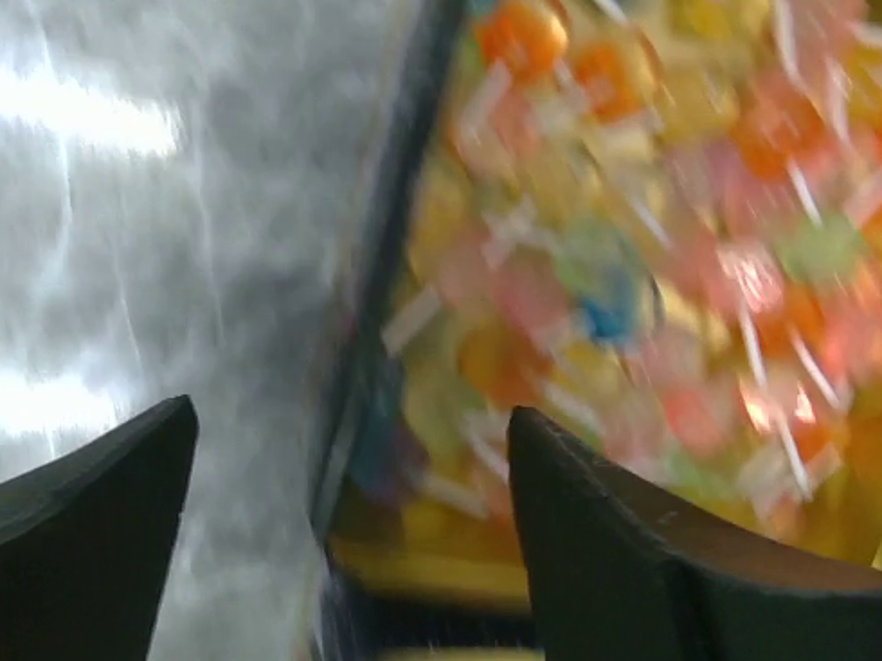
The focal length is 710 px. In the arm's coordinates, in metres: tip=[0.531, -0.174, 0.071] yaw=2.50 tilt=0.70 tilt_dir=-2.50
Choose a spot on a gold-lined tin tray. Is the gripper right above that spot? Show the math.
Gold-lined tin tray: at (881, 514)
Spot straight below the gripper: (315, 358)
Offset right in the image: about 0.165 m
Offset up in the image: about -0.048 m
Image right, in the arm's axes = (cos(yaw), sin(yaw)) = (cos(2.50), sin(2.50)) = (-0.801, 0.598)
Image up, in the arm's axes = (-sin(yaw), cos(yaw)) = (-0.598, -0.801)
Move = offset right * image right + offset up * image up = 0.165 * (-0.801, 0.598) + (-0.048) * (-0.598, -0.801) = (-0.103, 0.137) m
New position = tip + move = (0.531, -0.174) + (-0.103, 0.137) = (0.428, -0.037) m
Length of the move = sqrt((-0.103)^2 + 0.137^2) = 0.171 m
Lined up (within 0.02 m)? 0.171 >= 0.02, so no
